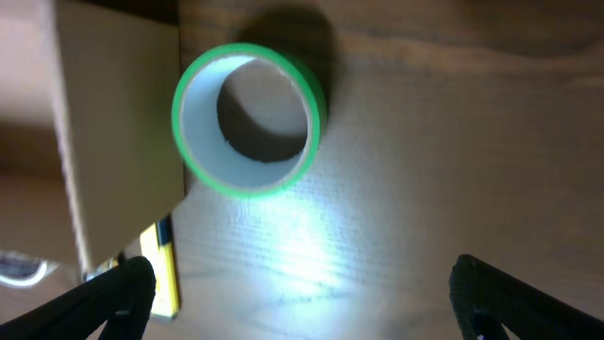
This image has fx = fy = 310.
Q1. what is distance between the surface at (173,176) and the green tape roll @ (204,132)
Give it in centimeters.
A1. About 4.7 centimeters

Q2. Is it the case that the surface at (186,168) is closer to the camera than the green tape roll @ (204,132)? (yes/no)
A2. No

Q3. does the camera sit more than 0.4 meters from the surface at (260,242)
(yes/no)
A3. No

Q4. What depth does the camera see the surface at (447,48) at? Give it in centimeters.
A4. About 19.0 centimeters

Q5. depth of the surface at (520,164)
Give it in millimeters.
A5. About 204 millimeters

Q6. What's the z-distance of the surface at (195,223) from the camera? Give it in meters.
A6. About 0.263 meters

